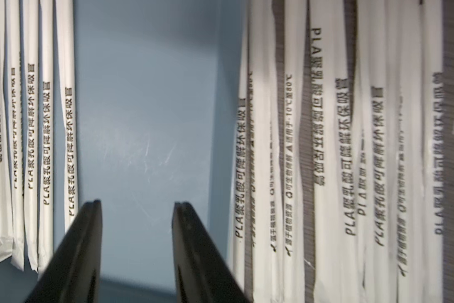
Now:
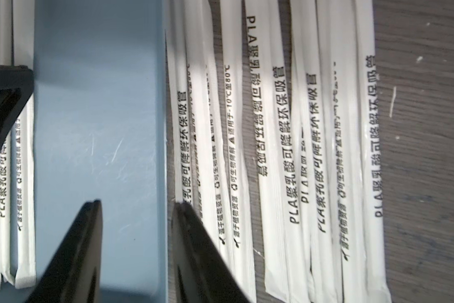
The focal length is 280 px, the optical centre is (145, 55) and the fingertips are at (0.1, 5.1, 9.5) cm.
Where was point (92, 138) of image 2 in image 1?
[147, 139]
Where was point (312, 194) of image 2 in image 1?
[370, 206]
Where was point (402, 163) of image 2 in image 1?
out of view
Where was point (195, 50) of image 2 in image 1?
[258, 58]
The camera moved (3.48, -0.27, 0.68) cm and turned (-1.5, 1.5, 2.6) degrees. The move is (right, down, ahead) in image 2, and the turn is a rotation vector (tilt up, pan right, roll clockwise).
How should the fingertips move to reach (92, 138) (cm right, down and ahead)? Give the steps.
Match in image 1: (147, 139)
Lens distortion: small
With the camera's turn undone = (147, 139) rotated by (1.5, -1.5, -2.6) degrees = (143, 131)
Parallax in x = 143 - 92 = 51 px
Pixels from centre = 143 - 145 = -2 px
Depth = (focal length * move right - pixels from centre * move ahead) / parallax = (280 * 3.48 - (-2) * 0.68) / 51 = (974.4 - (-1.36)) / 51 = 975.76 / 51 = 19.1 cm
Right of the camera ≈ -3.7 cm
Down from the camera ≈ 5.3 cm
From the fingertips = (right, down, depth) - fingertips = (-3.7, 5.3, 19.1) - (0.1, 5.1, 9.5) = (-3.8, 0.2, 9.6) cm
Would closing now pinch that exact spot? no
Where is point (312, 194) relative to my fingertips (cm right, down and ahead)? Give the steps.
Match in image 1: (370, 206)
Lens distortion: small
With the camera's turn undone = (370, 206) rotated by (1.5, -1.5, -2.6) degrees = (362, 184)
Parallax in x = 362 - 312 = 50 px
Pixels from centre = 362 - 145 = 217 px
Depth = (focal length * move right - pixels from centre * move ahead) / parallax = (280 * 3.48 - 217 * 0.68) / 50 = (974.4 - 147.56) / 50 = 826.84 / 50 = 16.5 cm
Right of the camera ≈ 9.9 cm
Down from the camera ≈ 7.7 cm
From the fingertips = (right, down, depth) - fingertips = (9.9, 7.7, 16.5) - (0.1, 5.1, 9.5) = (9.8, 2.6, 7.0) cm
Would closing now pinch that exact spot? no
